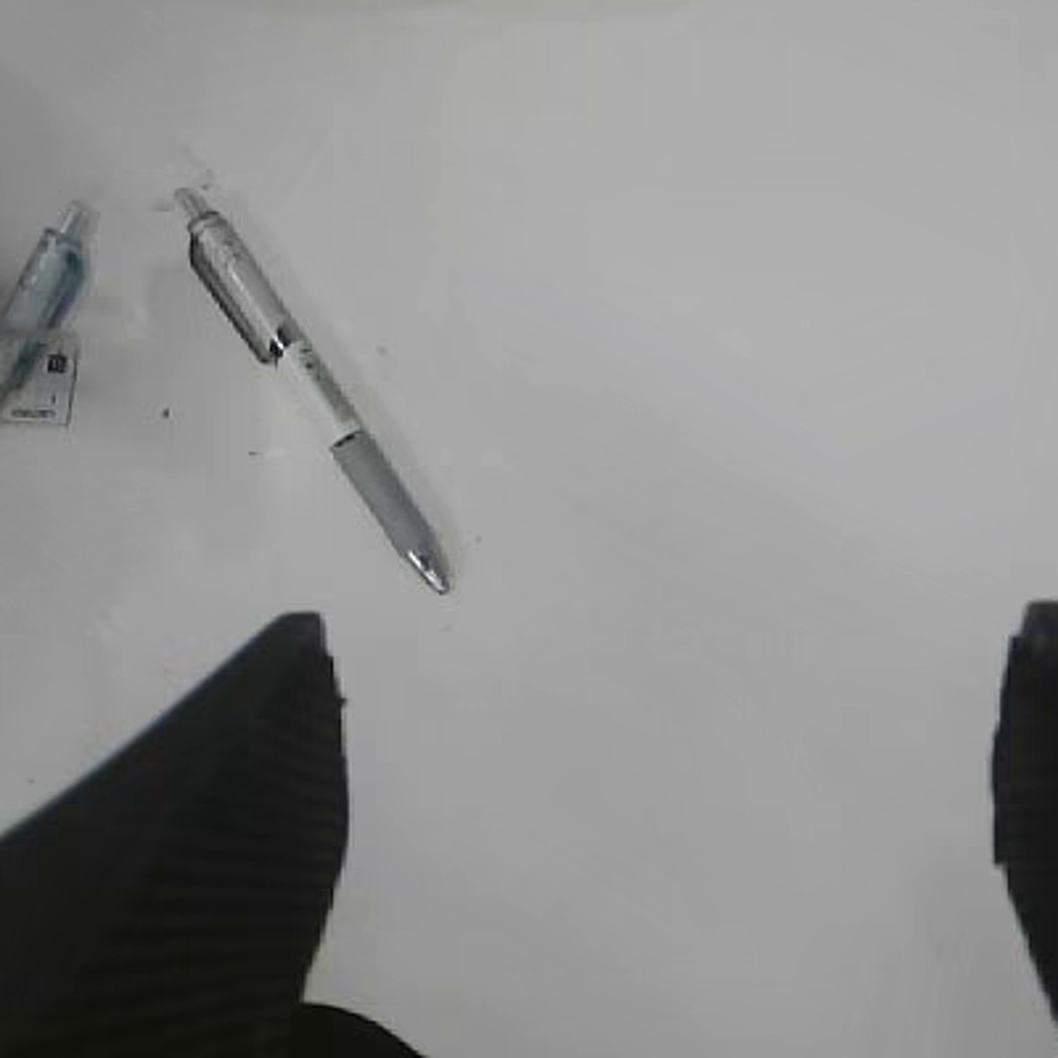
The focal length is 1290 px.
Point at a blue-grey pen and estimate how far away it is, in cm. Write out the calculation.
Location: (223, 263)
Opposite edges: (177, 198), (448, 577)
Size in pixels = sqrt((448 - 177)**2 + (577 - 198)**2) = 466 px
Real size ~ 14.7 cm
Depth = focal length * real size / size in pixels = 1290 * 14.7 / 466 = 40.7 cm
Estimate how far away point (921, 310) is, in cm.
41.4
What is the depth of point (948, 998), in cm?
38.7
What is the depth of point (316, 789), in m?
0.109
